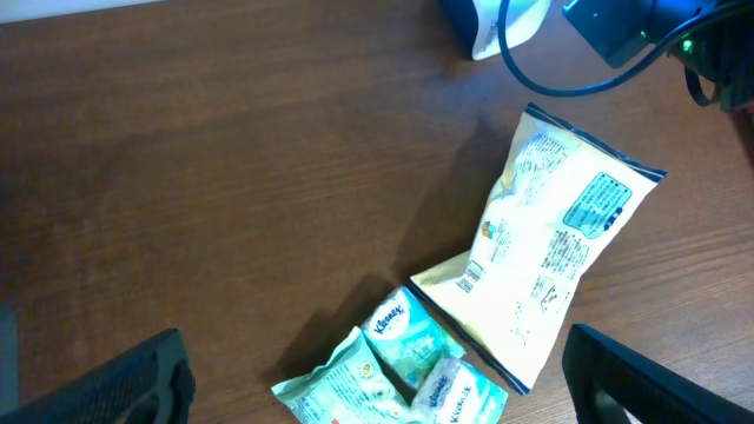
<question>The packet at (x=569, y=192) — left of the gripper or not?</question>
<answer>nope</answer>
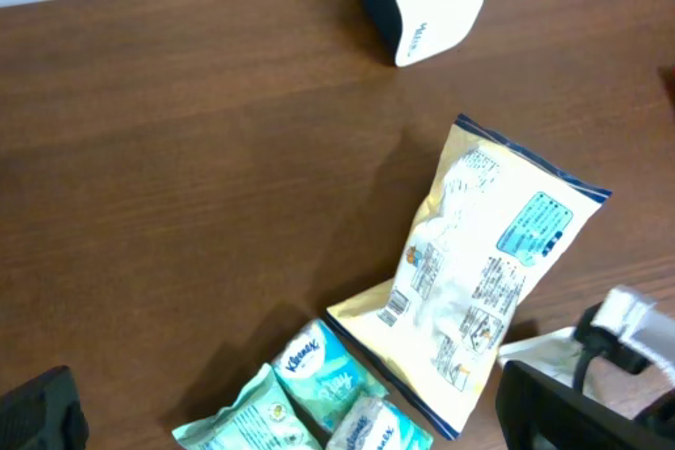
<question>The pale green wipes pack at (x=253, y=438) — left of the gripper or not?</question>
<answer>yep</answer>
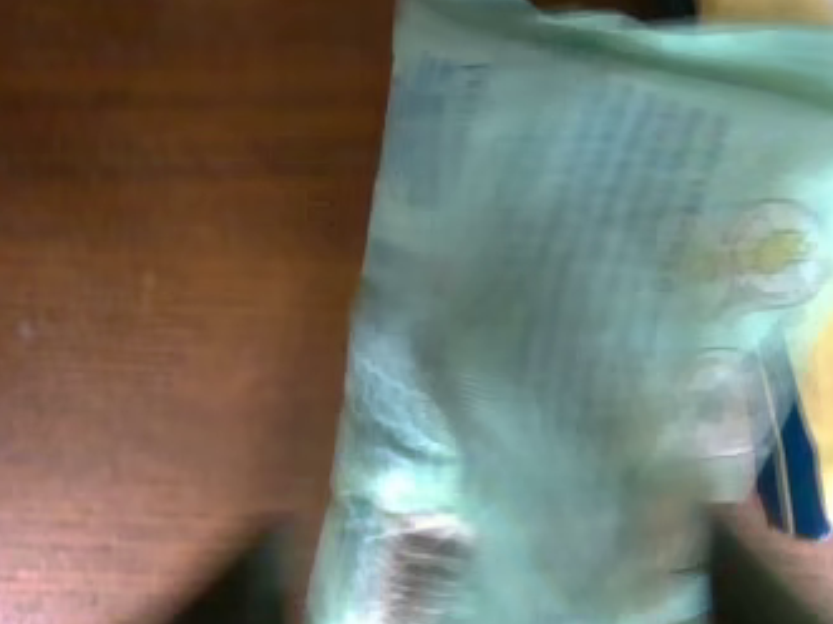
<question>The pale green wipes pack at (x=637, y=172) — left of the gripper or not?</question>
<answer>nope</answer>
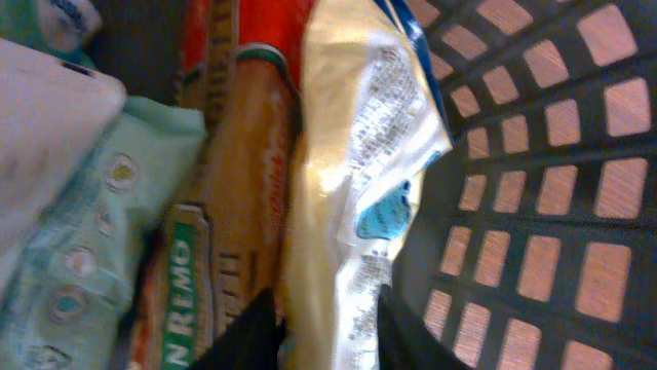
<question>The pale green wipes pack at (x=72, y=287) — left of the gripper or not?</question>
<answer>yep</answer>
